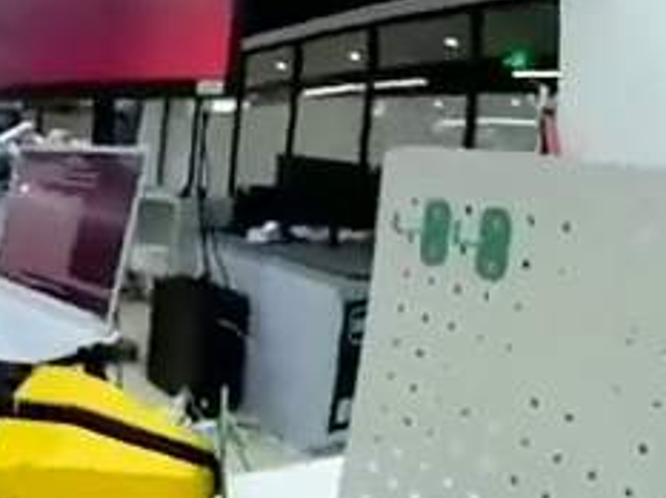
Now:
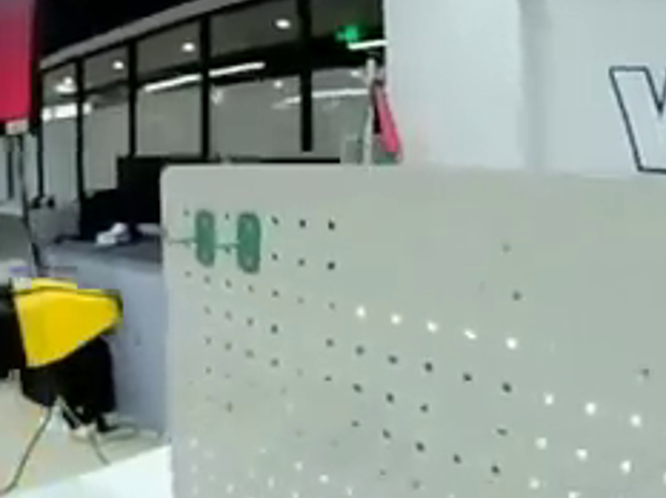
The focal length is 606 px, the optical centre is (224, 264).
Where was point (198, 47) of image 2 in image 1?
[365, 56]
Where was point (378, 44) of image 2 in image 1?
[548, 73]
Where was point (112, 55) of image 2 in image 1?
[276, 55]
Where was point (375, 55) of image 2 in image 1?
[547, 83]
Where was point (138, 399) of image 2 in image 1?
[266, 402]
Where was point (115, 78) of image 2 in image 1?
[277, 79]
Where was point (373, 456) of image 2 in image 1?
out of view
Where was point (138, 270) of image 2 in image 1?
[288, 270]
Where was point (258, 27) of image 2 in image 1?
[426, 42]
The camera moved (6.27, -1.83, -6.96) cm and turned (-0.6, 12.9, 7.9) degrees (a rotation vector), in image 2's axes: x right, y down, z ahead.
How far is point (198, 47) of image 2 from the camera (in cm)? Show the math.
In image 1: (365, 56)
Lens distortion: too large to triangulate
Estimated depth ≈ 466.6 cm
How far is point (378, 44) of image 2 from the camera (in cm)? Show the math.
In image 1: (548, 73)
Lens distortion: too large to triangulate
Estimated depth ≈ 352.7 cm
